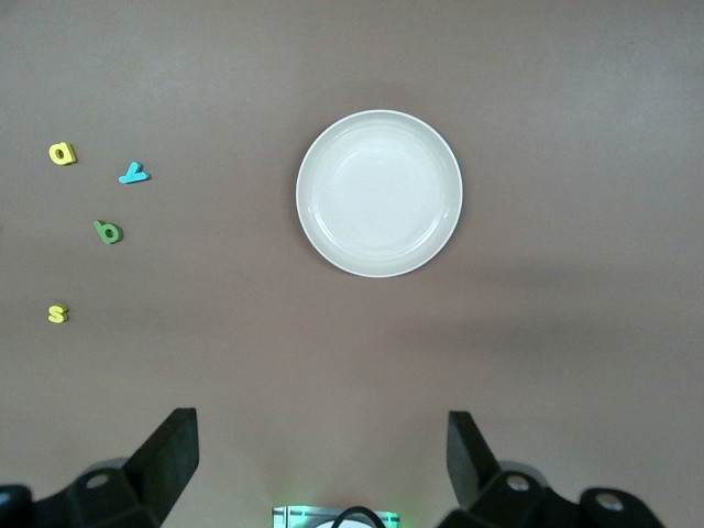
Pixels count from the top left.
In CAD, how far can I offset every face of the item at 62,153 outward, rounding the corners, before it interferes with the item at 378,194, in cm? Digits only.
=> 27.6
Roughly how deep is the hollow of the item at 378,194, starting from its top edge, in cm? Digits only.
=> 1.8
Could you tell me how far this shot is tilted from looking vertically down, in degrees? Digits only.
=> 14
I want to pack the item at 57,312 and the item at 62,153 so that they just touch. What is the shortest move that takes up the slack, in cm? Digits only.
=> 18.8
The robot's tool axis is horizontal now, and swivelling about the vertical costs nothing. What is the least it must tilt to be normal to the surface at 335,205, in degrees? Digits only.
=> 86
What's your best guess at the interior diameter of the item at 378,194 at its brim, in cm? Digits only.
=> 18.6
